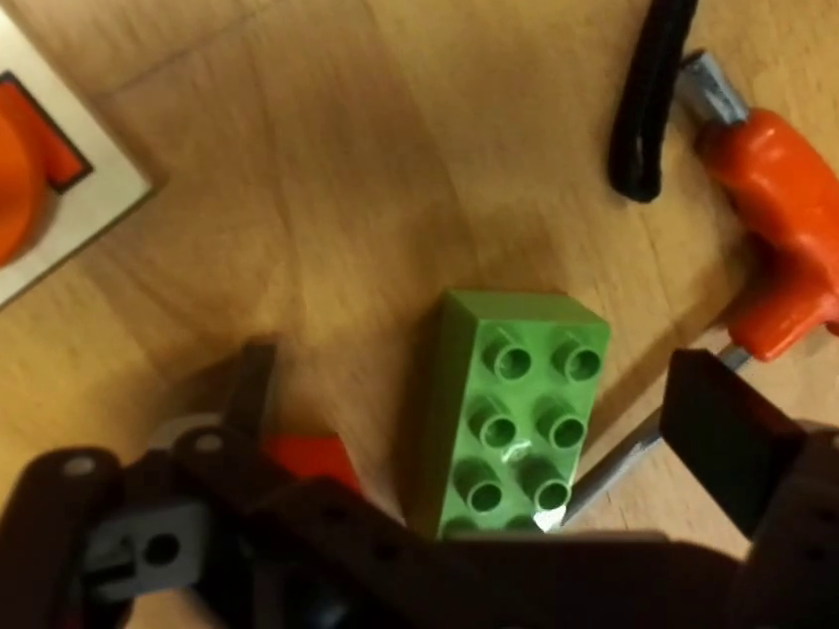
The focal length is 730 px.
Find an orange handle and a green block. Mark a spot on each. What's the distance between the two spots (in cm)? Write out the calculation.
Orange handle: pixel (837, 288), depth ≈ 16.7 cm
Green block: pixel (520, 340), depth ≈ 14.8 cm
Difference across the image ≈ 7.8 cm
Depth difference = 16.7 − 14.8 = 1.9 cm
Straight-line distance = √(difference across the image² + depth difference²) = √(7.8² + 1.9²) = 8.0 cm
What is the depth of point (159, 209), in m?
0.146
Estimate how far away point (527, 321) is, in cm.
14.8
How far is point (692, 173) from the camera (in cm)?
16.7
